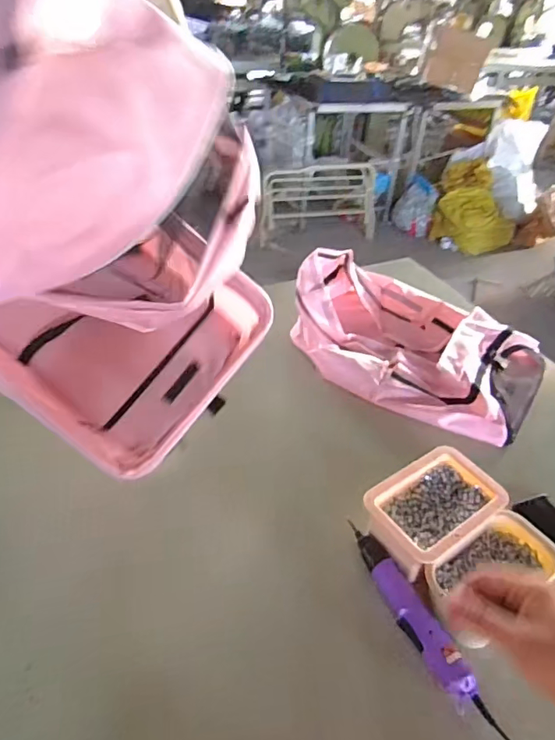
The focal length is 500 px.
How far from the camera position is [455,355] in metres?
1.04

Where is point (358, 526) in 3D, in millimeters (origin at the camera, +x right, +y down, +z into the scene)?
(133, 256, 831)

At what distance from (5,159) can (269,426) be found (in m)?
0.88

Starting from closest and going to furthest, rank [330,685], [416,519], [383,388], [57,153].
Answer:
[57,153] → [330,685] → [416,519] → [383,388]

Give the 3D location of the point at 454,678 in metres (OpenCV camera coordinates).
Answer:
(0.227, 0.392, 0.652)

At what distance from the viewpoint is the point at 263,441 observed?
4.106ft

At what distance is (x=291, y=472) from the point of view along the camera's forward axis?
93.9 cm

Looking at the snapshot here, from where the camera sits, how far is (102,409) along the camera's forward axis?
883 millimetres

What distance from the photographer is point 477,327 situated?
1146 millimetres

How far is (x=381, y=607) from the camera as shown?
2.373ft

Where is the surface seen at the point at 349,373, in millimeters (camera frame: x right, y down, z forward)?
(159, 6, 1093)

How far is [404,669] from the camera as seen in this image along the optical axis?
664 mm

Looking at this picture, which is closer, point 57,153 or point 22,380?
point 57,153

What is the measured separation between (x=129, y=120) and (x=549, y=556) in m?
0.81

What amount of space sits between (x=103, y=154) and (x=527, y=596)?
0.57 meters

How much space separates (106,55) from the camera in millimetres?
521

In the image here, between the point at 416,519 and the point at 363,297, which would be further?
the point at 363,297

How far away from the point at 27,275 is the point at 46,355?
28.0cm

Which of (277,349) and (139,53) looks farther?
(277,349)

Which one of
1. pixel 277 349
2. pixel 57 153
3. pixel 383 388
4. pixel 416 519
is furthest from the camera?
pixel 277 349

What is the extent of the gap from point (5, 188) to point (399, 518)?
693 mm

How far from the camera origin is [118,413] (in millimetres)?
891

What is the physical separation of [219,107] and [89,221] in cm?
20.4
